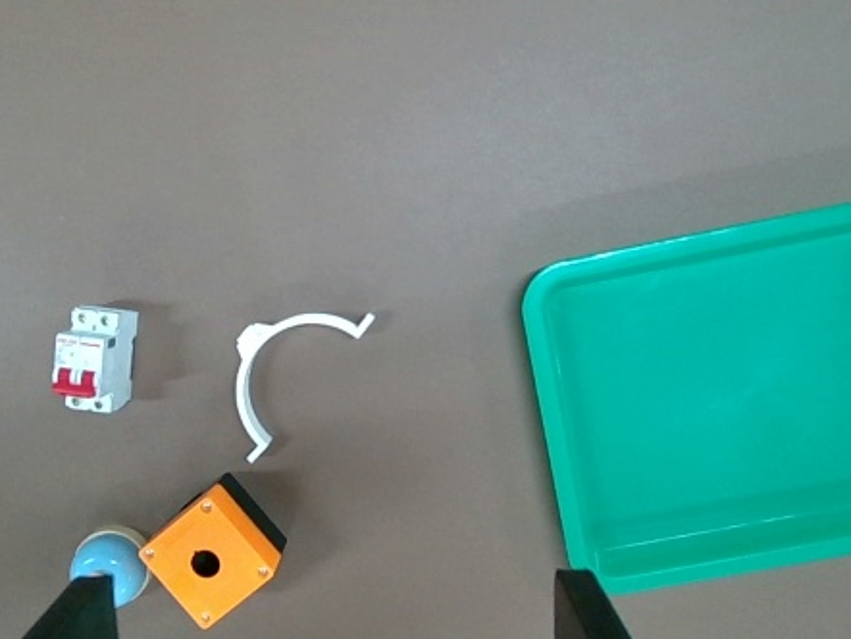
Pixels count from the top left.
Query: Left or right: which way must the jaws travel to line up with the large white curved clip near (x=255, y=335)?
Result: left
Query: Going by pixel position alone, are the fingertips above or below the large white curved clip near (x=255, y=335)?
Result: below
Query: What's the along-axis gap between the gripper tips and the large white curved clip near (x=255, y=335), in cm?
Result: 42.4
